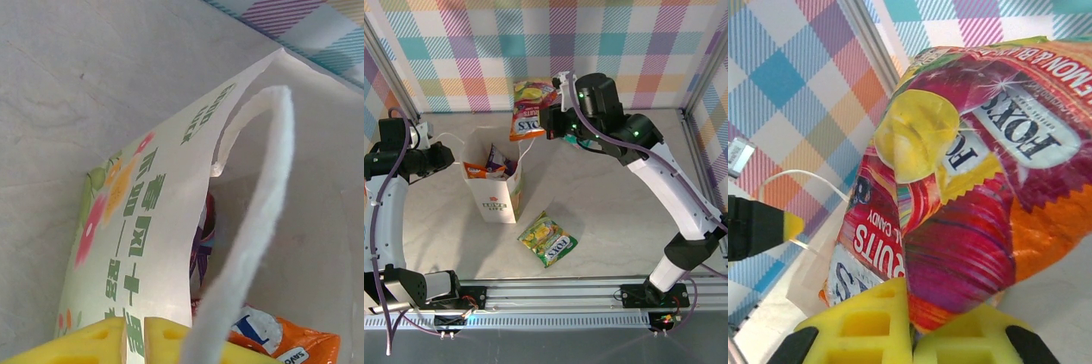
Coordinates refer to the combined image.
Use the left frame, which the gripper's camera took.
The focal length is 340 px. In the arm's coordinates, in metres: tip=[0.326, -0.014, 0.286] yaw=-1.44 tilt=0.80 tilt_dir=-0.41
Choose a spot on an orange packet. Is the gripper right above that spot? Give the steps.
Orange packet: at (298, 349)
Where the gripper would land: (6, 296)
Gap right in the picture ≈ 0.123 m
Gap up in the picture ≈ -0.024 m
Picture right, in the arm's axes = (cos(yaw), sin(yaw)) = (cos(-1.44), sin(-1.44)) = (0.130, -0.991)
Picture up, in the arm's axes = (-sin(yaw), cos(yaw)) = (0.991, 0.130)
Move = gap right × picture right + gap up × picture up = 0.123 × (0.130, -0.991) + (-0.024) × (0.991, 0.130) = (-0.008, -0.125) m
Goal = tip + move = (0.326, -0.014) + (-0.008, -0.125) = (0.318, -0.139) m
Length of the move = √((-0.008)² + (-0.125)²) = 0.125 m
Lined up (within 0.02 m)? 0.125 ≥ 0.02, so no
